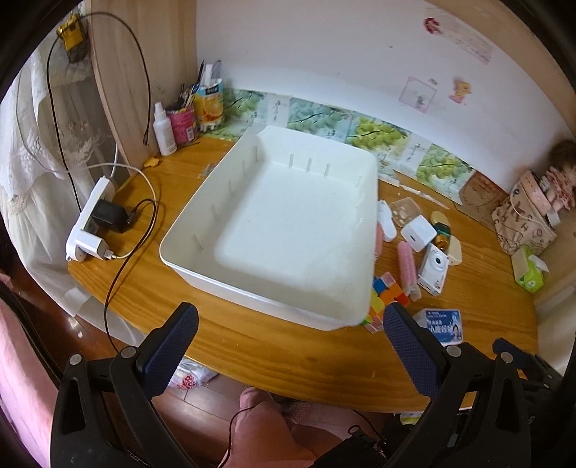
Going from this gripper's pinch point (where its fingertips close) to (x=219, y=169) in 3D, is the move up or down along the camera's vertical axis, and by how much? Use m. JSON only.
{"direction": "up", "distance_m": 0.144}

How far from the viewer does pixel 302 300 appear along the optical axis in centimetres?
29.9

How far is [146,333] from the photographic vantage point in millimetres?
247

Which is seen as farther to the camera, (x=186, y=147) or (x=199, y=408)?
(x=199, y=408)

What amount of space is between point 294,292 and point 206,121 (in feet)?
1.527

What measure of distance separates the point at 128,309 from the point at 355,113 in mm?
601

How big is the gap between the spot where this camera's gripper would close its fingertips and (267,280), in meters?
0.184

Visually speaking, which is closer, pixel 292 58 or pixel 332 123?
pixel 292 58

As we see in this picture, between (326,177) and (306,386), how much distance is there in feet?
1.258

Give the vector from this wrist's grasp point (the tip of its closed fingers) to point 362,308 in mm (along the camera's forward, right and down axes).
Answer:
(96, 83, 40)

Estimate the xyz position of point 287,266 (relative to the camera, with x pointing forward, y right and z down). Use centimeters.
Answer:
(32.6, -0.1, 3.8)

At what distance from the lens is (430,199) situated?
45.7 cm

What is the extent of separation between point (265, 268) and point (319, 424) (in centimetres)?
88.8

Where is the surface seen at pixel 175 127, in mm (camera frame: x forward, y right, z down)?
(422, -266, -267)

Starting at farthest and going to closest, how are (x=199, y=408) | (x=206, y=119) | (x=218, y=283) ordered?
(x=199, y=408) > (x=206, y=119) > (x=218, y=283)

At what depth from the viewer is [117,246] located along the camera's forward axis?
1.019ft

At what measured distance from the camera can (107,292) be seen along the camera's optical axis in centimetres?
26.1

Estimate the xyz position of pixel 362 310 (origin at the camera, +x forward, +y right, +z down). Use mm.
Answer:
(223, 81, 76)

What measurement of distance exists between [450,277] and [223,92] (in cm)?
69.8

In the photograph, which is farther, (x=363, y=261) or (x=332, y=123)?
(x=332, y=123)

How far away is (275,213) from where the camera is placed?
37.7cm

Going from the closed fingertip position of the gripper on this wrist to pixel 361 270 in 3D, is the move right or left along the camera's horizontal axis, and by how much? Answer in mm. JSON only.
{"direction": "right", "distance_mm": 96}

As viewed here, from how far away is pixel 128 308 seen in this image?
0.260m

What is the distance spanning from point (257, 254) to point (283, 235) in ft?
0.177

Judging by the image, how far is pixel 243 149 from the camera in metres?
0.371

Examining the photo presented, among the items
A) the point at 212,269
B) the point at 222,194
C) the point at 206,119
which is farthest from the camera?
the point at 206,119

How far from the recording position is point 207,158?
0.449 meters
